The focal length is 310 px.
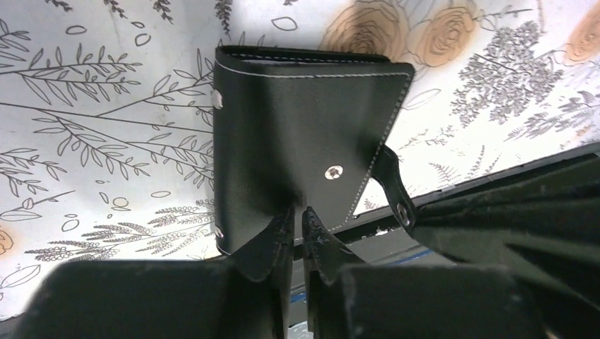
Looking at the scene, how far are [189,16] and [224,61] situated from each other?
0.017 metres

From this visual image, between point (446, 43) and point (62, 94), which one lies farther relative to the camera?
point (446, 43)

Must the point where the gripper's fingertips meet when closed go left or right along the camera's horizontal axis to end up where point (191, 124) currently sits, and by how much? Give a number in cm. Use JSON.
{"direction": "left", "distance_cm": 4.1}

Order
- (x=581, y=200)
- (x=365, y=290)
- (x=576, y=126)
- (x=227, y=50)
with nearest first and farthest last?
(x=365, y=290) → (x=581, y=200) → (x=227, y=50) → (x=576, y=126)

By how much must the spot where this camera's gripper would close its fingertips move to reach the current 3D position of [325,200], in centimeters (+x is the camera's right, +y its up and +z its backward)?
(1.4, 0.5, -0.7)

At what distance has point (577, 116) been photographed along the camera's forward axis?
22.3 cm

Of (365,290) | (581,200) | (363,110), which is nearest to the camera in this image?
(365,290)

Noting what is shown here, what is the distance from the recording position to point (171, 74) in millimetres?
103

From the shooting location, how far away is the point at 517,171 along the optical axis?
253 mm

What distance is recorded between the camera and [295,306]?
265 millimetres

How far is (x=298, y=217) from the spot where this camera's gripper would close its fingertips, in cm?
0.7

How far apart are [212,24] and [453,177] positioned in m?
0.193

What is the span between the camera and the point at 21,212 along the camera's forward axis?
11.8cm

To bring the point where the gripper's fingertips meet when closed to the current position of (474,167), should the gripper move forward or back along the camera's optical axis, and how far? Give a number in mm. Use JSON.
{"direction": "forward", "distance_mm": 71}

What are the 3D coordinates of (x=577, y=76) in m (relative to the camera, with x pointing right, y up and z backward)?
(0.173, 0.060, -0.188)

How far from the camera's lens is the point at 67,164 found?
0.112 meters

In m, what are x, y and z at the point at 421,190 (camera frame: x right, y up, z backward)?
(0.085, -0.013, -0.216)

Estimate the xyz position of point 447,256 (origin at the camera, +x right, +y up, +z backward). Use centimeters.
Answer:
(5.6, -3.2, -11.7)

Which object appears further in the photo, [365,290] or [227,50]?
[227,50]

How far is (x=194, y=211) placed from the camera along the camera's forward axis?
151 millimetres

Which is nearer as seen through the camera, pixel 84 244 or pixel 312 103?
pixel 312 103

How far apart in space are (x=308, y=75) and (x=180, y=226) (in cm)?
10.3

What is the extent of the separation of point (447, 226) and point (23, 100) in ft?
0.470

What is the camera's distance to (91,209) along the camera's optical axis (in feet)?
0.423

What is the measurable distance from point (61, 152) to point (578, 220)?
160 millimetres

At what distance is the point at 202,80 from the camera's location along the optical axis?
0.108m

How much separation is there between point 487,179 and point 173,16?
9.67 inches
